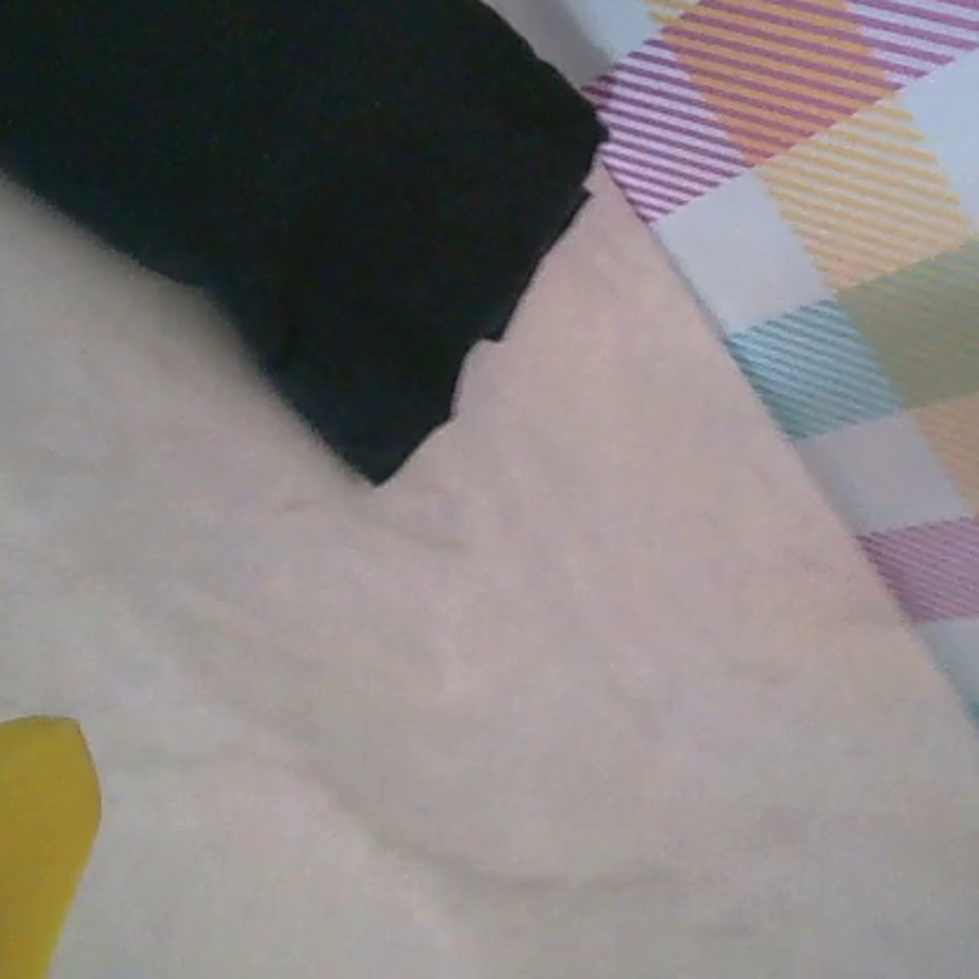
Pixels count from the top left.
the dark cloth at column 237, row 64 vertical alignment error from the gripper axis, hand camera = up by 4 centimetres
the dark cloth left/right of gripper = left
